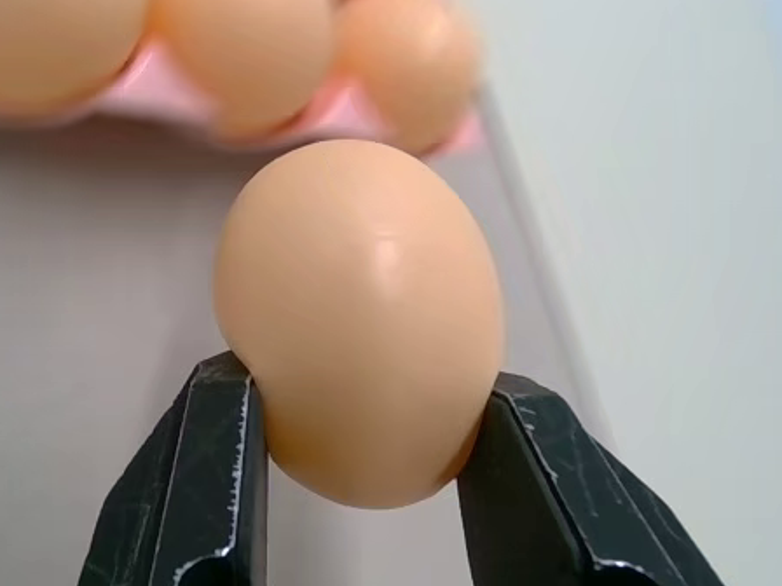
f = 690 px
Can you estimate how wide the held egg at 360,342 actually is? (in meters) Leave out the unit.
=> 0.033
